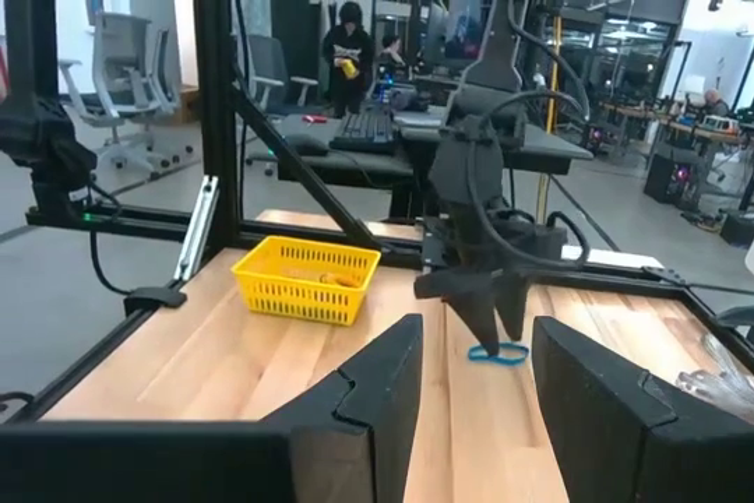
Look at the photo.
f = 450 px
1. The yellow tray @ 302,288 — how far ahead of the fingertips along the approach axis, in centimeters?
Approximately 37.0 centimeters.
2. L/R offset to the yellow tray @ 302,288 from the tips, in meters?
It comes to 0.172 meters left.
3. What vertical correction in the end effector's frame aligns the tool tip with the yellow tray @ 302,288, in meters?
Move 0.161 meters down.
